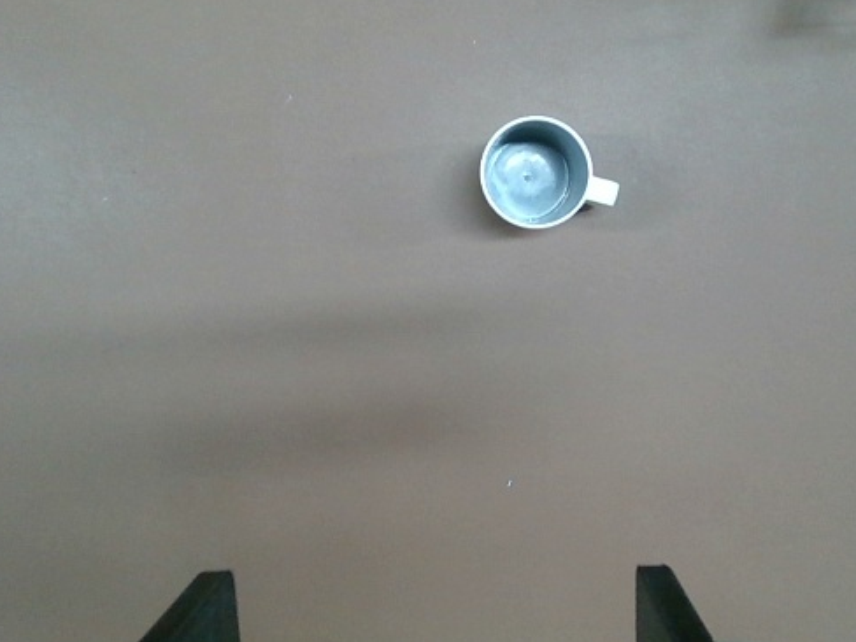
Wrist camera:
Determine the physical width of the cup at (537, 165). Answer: 9.4 centimeters
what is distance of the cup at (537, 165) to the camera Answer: 57.6 centimeters
